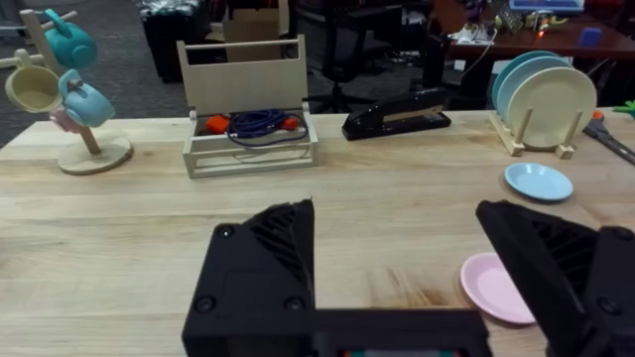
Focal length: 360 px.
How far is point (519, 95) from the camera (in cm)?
51.0
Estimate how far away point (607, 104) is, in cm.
222.6
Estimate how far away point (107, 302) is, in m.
0.342
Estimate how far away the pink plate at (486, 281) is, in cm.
33.6
